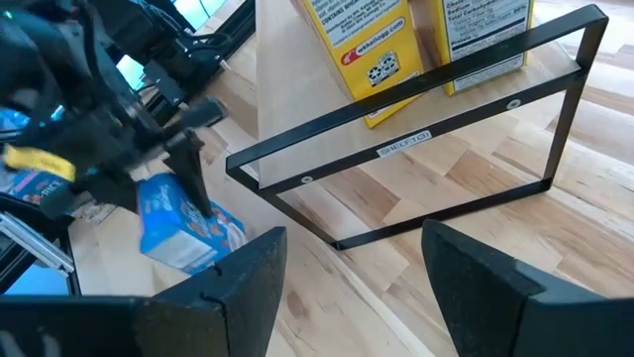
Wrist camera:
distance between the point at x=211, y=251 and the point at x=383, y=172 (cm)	19.5
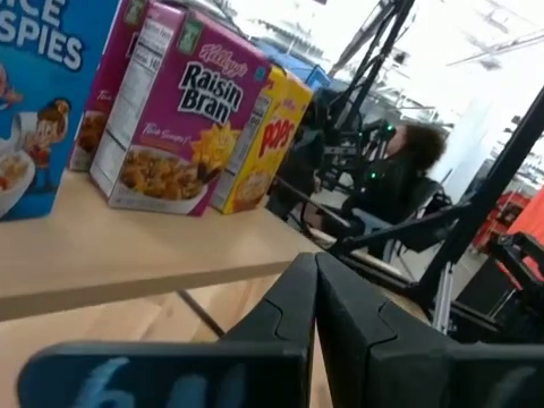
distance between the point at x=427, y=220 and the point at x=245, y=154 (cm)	59.2
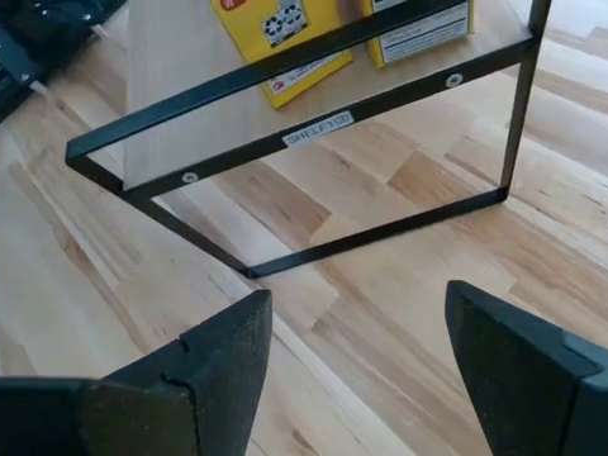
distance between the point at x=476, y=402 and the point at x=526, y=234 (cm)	22.3
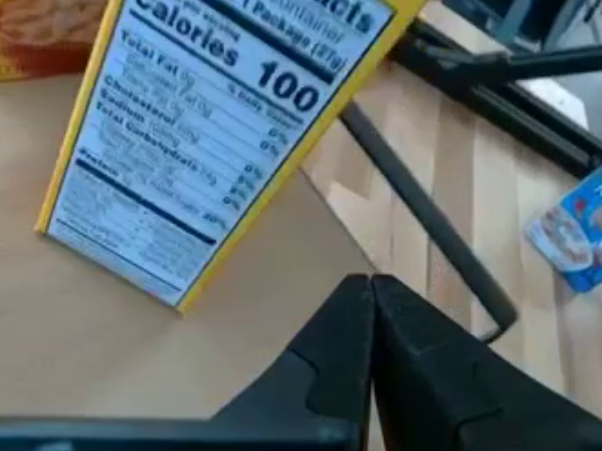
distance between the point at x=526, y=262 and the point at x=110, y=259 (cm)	43.6
